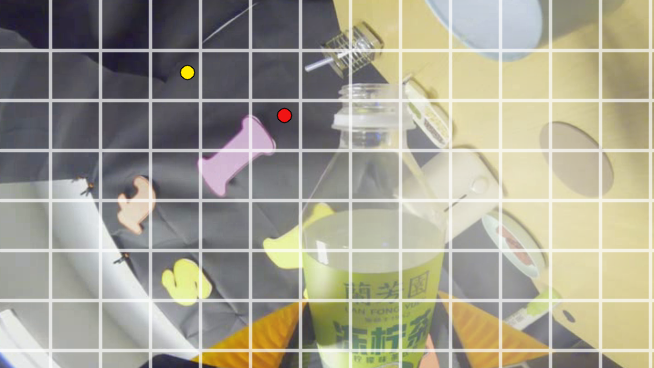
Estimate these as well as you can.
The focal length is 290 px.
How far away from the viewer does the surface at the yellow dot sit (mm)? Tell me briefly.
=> It's roughly 925 mm from the lens.
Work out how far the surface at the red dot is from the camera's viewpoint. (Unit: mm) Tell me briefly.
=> It's about 862 mm away.
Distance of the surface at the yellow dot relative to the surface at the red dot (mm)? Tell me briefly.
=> The distance is about 464 mm.
